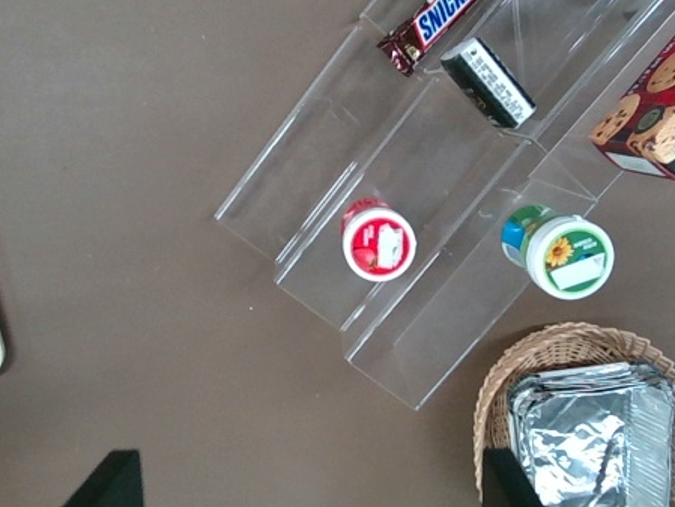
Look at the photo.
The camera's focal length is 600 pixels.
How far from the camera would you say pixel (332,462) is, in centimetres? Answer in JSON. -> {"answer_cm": 66.6}
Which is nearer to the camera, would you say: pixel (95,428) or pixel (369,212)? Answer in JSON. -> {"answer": "pixel (369,212)"}
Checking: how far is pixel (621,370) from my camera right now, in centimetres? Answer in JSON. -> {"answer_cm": 59.4}
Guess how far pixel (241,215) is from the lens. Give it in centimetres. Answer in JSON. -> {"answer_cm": 59.9}
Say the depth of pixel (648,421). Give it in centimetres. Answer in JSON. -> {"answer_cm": 60.6}
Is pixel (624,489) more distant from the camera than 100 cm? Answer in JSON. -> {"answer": false}
